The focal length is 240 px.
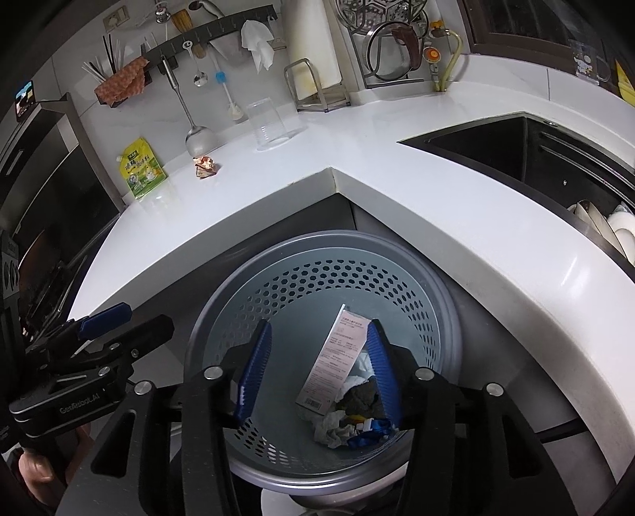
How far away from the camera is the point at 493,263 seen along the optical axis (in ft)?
0.379

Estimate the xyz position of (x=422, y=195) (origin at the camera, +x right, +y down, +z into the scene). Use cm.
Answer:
(8.3, -6.1, 17.7)

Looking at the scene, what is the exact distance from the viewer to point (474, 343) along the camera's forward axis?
0.543ft

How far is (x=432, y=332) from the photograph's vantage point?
204mm

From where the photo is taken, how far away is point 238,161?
1.363 feet

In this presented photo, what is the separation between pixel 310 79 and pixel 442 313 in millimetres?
658

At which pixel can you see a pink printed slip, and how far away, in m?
[337, 357], 0.351 m

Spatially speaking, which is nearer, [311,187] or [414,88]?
[311,187]

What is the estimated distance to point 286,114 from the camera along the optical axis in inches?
27.57

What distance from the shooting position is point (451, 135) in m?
0.266

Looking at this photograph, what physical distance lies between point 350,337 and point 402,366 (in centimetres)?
26.7

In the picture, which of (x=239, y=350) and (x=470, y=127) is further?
(x=470, y=127)

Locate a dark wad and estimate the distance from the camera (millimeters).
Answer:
(361,397), 322 millimeters

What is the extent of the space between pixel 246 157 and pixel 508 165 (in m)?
0.523

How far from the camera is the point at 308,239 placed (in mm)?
288

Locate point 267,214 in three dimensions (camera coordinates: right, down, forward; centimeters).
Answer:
(-5.8, -6.4, 26.8)

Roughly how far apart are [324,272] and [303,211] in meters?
0.084

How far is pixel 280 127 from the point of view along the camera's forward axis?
0.402 meters
